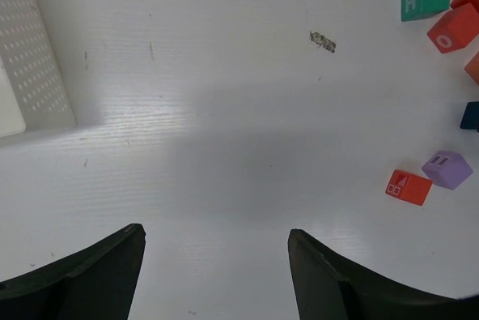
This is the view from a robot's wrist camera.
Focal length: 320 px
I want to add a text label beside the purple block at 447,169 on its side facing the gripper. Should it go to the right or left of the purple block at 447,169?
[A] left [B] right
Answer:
[A] left
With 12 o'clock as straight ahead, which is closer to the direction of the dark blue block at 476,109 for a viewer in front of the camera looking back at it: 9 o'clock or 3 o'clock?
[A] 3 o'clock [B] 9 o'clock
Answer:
[B] 9 o'clock
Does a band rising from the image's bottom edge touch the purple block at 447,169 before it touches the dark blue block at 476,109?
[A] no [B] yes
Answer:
[B] yes
